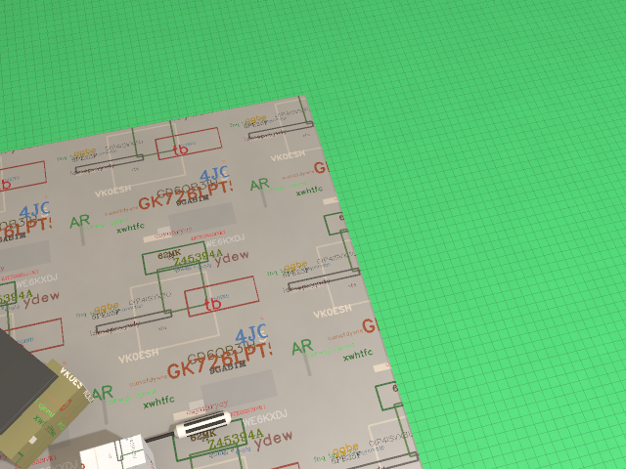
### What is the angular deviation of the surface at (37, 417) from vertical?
90 deg

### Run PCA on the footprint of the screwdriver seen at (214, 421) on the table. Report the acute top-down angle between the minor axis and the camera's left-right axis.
72 deg

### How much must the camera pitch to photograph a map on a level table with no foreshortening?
29 deg

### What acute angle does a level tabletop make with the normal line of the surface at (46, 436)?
0 deg

